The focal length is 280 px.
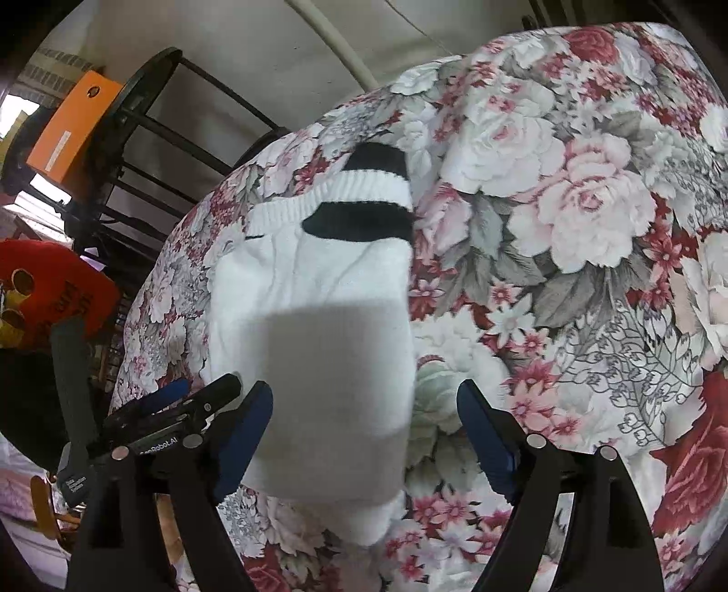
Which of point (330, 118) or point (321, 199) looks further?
point (330, 118)

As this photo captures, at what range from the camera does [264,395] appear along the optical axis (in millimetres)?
108

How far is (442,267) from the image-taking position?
0.168 meters

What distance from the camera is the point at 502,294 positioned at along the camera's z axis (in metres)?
0.141

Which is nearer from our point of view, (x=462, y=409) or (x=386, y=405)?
(x=462, y=409)

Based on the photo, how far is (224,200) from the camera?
34.6cm

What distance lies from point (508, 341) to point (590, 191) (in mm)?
106

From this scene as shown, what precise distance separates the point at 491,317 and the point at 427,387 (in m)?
0.054

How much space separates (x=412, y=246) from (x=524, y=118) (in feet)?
0.426

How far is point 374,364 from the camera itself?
0.496 feet

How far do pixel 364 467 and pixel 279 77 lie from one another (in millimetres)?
827

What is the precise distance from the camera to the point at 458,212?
0.166 meters

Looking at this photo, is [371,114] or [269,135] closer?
[371,114]

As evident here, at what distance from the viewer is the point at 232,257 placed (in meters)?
0.239

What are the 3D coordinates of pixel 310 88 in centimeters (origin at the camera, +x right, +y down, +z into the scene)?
(-14.6, -58.9, 56.7)

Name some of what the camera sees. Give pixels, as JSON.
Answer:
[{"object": "orange box", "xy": [73, 127]}]

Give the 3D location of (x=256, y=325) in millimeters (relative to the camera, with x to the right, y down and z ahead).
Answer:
(-85, 12, 209)

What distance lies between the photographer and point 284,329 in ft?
0.621
